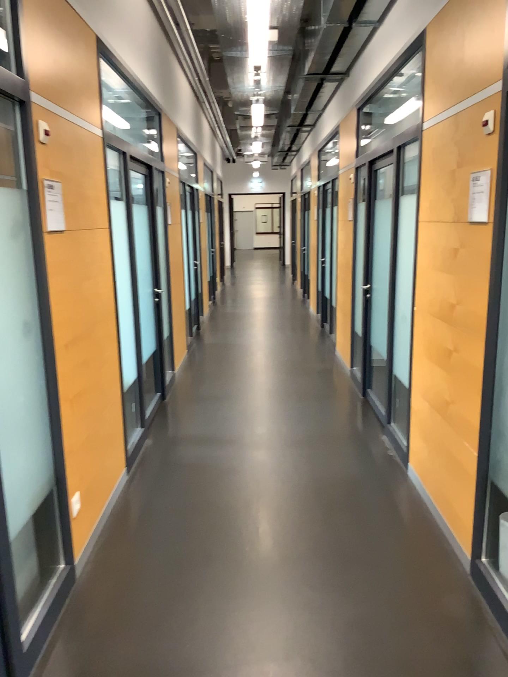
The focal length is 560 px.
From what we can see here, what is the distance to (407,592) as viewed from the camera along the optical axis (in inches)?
96.1

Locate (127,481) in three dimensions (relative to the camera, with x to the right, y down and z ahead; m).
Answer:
(-0.79, 0.94, 3.51)

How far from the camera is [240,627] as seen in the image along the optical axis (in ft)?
7.41

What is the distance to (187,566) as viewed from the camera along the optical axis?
2662 millimetres

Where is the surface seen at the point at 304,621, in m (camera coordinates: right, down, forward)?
(0.21, 1.18, 2.28)

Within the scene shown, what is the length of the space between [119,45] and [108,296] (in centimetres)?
169

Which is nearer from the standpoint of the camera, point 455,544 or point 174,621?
point 174,621

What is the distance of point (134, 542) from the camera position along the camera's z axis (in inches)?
113

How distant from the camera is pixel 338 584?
2.50 meters

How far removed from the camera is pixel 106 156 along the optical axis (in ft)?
10.6

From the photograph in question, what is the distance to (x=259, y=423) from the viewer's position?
4.48 metres

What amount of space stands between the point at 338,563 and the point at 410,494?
0.83 meters

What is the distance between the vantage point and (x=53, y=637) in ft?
7.25

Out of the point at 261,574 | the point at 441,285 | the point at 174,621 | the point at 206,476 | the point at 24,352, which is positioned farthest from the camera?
the point at 206,476

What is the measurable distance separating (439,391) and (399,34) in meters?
2.31

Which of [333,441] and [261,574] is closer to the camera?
[261,574]

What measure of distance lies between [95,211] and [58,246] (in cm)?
67

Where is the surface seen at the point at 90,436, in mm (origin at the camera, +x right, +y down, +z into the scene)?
(-837, 541, 2887)

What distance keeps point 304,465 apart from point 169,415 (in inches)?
56.5

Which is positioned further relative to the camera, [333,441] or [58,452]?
[333,441]

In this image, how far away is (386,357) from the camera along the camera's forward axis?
484cm

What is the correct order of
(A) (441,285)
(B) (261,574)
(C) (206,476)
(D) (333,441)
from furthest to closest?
(D) (333,441) > (C) (206,476) > (A) (441,285) > (B) (261,574)

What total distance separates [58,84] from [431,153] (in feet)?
5.83
